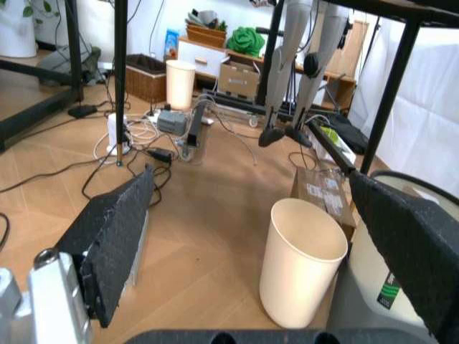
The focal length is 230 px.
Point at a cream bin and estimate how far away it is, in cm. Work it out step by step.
Location: (301, 261)
Edges: (263, 258), (336, 270)
Apparent size = sqrt((336 - 263)^2 + (270 - 258)^2) = 74 px
Actual size ≈ 20.4 cm
Distance = focal length * actual size / apparent size = 230 * 20.4 / 74 = 63.4 cm
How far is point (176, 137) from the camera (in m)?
1.59
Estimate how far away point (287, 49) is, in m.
1.11
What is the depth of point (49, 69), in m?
1.78
